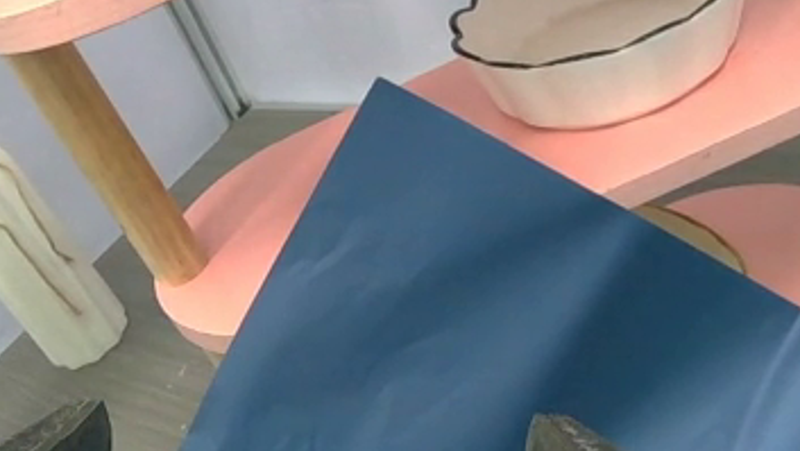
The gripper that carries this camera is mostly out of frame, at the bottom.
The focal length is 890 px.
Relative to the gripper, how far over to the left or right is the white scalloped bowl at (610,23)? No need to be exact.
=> About 148 millimeters right.
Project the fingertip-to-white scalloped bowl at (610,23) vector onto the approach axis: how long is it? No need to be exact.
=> The white scalloped bowl at (610,23) is 335 millimeters ahead.
